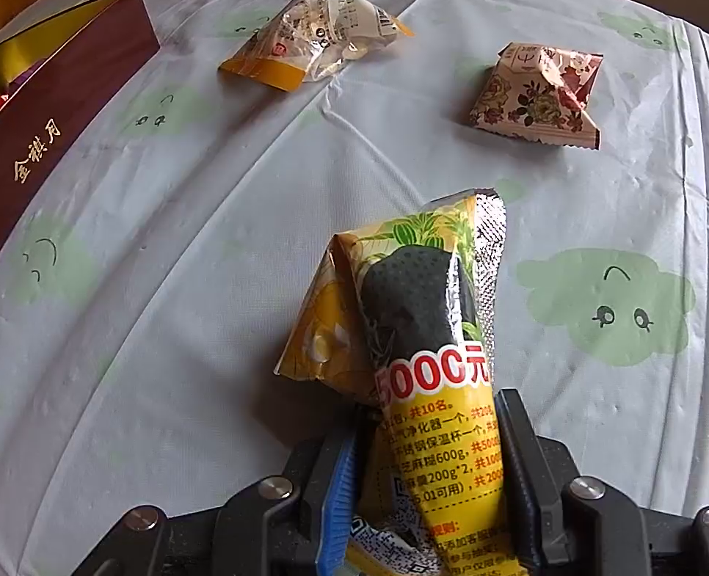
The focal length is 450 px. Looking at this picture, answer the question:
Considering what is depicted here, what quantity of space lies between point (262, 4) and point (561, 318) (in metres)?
0.292

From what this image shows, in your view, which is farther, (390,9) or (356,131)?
(390,9)

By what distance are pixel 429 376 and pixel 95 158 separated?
0.212 metres

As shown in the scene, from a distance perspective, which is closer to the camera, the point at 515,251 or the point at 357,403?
the point at 357,403

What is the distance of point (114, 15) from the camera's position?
8.62 inches

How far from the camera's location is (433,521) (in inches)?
3.21

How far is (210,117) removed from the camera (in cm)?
20.7

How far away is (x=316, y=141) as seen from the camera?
18.3 centimetres

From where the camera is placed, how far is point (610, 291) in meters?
0.133

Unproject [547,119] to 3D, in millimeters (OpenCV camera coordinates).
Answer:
(75, -67, 158)

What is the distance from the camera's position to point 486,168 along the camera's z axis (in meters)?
0.166

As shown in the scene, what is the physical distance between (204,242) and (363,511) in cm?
11.2

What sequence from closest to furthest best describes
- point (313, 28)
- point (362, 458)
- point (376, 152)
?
point (362, 458) < point (376, 152) < point (313, 28)

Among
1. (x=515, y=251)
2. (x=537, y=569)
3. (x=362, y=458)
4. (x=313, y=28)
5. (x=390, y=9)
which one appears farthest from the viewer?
(x=390, y=9)

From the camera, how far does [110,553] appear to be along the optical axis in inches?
2.36

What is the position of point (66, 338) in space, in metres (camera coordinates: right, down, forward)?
(-0.114, 0.020, 0.151)

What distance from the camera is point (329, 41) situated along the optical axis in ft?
0.664

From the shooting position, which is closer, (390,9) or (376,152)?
(376,152)

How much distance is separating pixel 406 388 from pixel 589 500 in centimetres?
4.3

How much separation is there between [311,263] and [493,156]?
3.31 inches

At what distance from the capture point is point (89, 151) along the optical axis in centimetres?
21.1

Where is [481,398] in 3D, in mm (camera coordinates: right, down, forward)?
(26, 23, 90)

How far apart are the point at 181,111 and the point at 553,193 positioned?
18.6 cm
